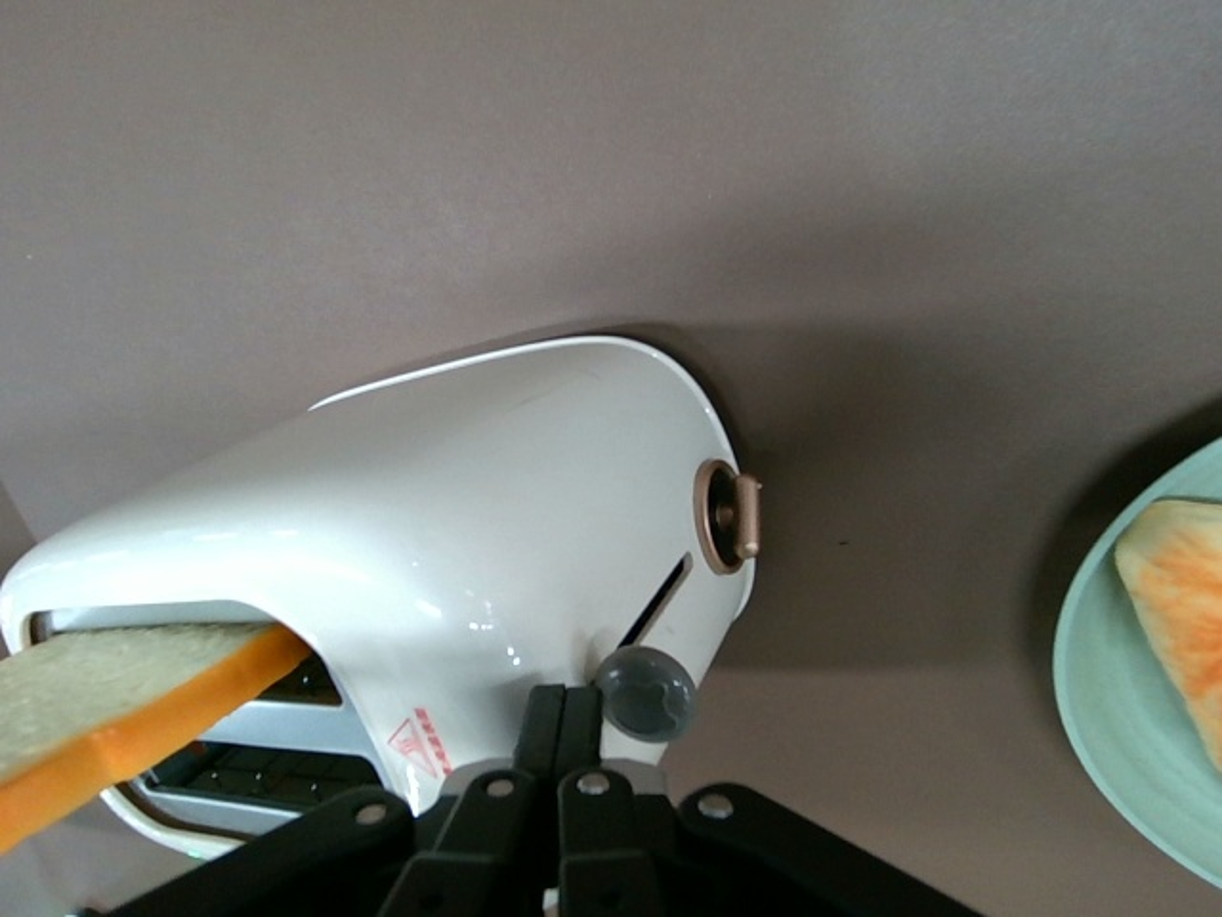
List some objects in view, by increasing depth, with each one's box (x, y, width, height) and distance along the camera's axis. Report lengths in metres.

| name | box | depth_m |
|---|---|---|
| white toaster | [0, 336, 758, 520] | 0.164 |
| bread slice | [0, 625, 309, 227] | 0.174 |
| bread slice | [1115, 499, 107, 271] | 0.206 |
| light green plate | [1054, 441, 168, 445] | 0.253 |

